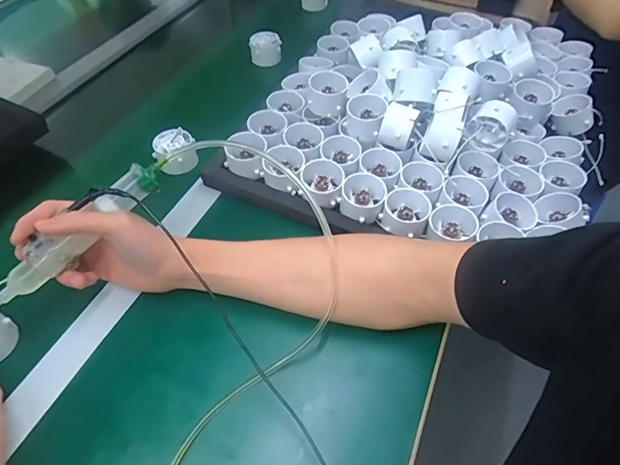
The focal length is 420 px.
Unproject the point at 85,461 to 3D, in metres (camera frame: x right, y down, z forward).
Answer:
(-0.177, 0.181, 0.334)

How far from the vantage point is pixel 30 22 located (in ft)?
4.948

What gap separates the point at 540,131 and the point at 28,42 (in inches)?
67.79

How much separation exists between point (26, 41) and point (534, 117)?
1712 mm

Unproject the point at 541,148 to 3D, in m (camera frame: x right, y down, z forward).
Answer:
(0.286, -0.104, 0.523)

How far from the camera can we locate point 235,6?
162.7 cm

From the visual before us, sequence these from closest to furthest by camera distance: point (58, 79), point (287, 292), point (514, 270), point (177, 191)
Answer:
point (514, 270) → point (287, 292) → point (177, 191) → point (58, 79)

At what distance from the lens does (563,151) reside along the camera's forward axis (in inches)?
20.48

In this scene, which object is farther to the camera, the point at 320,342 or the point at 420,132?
the point at 420,132

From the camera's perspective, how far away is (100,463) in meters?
0.337

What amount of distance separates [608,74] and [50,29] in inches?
68.42

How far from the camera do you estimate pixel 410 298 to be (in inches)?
15.05

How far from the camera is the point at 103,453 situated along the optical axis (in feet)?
1.118

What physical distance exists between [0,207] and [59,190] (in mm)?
74

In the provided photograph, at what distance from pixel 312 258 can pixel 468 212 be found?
0.187 meters

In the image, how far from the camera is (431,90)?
1.605 feet

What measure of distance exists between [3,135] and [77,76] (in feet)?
0.635

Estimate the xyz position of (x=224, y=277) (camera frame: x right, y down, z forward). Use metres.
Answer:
(-0.082, 0.043, 0.408)

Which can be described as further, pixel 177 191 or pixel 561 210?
pixel 177 191

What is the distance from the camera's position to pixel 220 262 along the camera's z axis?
1.322 ft

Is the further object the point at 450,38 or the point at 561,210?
the point at 450,38

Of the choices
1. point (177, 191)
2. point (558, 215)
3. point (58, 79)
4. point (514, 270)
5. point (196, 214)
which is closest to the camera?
point (514, 270)

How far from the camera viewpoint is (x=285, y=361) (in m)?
0.394
